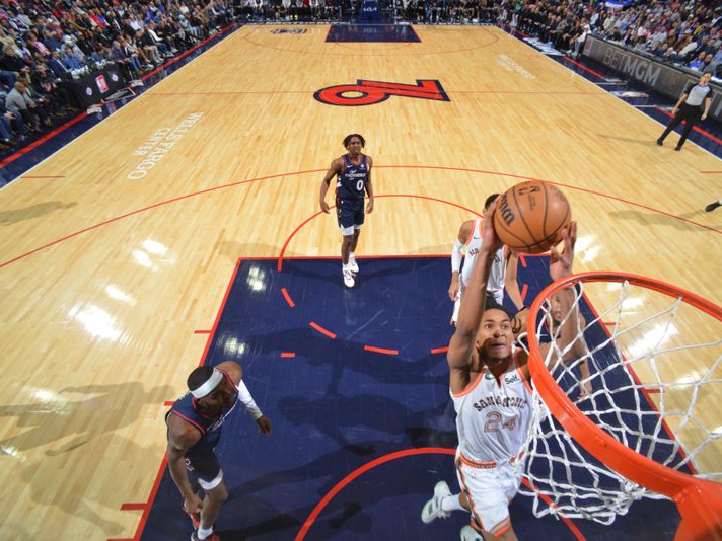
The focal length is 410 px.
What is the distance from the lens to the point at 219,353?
15.1 ft

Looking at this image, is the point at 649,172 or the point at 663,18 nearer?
the point at 649,172

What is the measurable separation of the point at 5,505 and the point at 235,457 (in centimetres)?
183

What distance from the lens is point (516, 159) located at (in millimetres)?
8568

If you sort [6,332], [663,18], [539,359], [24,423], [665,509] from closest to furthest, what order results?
[539,359], [665,509], [24,423], [6,332], [663,18]

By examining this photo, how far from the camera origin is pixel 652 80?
1267 centimetres

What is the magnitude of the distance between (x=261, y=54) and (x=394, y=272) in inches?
570

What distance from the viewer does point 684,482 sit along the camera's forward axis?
139 centimetres

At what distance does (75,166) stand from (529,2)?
2308cm

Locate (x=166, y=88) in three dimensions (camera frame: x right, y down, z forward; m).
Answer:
(-5.91, -5.56, 12.82)

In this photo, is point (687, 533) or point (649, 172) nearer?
point (687, 533)

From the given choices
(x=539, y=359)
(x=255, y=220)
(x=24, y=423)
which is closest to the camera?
(x=539, y=359)

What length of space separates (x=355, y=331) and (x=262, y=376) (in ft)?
3.73

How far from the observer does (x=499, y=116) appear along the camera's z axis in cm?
1076

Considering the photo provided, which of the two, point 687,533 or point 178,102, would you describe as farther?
point 178,102

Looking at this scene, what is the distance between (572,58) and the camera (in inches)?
641

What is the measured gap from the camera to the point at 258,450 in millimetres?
3725

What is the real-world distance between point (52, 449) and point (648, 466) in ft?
15.2

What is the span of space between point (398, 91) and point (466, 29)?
38.9 ft

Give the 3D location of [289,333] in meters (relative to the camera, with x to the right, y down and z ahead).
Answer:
(-0.82, 0.73, 4.79)

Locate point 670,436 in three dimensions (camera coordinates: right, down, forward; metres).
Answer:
(2.85, 1.52, 3.65)

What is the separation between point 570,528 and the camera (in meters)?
3.12

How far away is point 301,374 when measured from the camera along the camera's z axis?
436 centimetres
